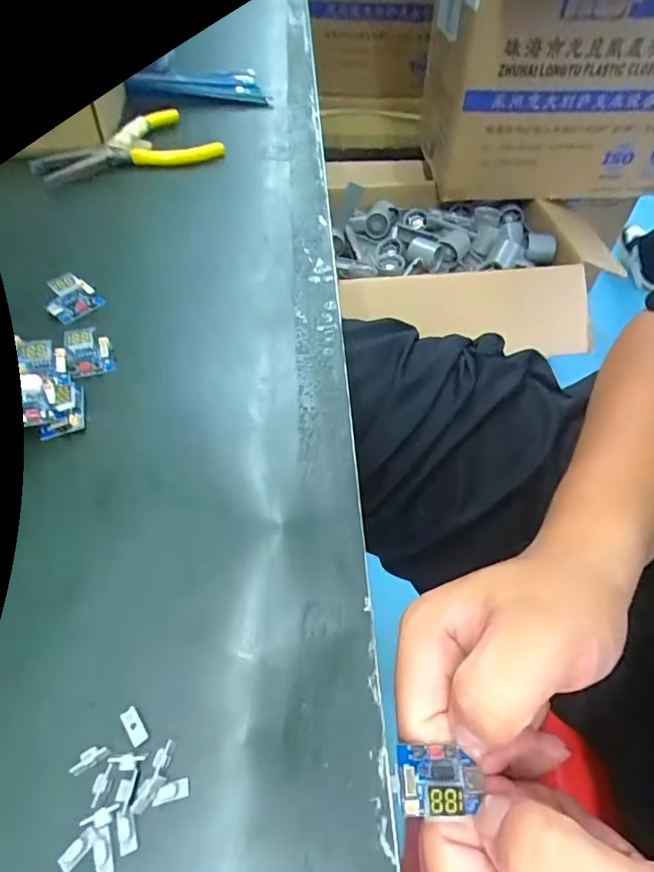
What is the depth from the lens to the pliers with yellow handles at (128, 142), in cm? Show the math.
Edge pixels: (31, 170), (222, 143)
Physical span across the line of sight ~ 16.9 cm
Span in pixels = sqrt((222 - 31)**2 + (170 - 143)**2) = 193 px
Focal length ~ 490 px
Depth = focal length * physical span / span in pixels = 490 * 16.9 / 193 = 42.9 cm
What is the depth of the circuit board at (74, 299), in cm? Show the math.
Edge pixels: (47, 312), (92, 286)
Physical span across the line of sight ~ 3.3 cm
Span in pixels = sqrt((92 - 47)**2 + (312 - 286)**2) = 52 px
Depth = focal length * physical span / span in pixels = 490 * 3.3 / 52 = 31.1 cm
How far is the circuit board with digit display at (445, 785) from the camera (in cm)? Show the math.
Edge pixels: (399, 782), (483, 782)
Physical span across the line of sight ~ 3.0 cm
Span in pixels = 483 - 399 = 84 px
Depth = focal length * physical span / span in pixels = 490 * 3.0 / 84 = 17.5 cm
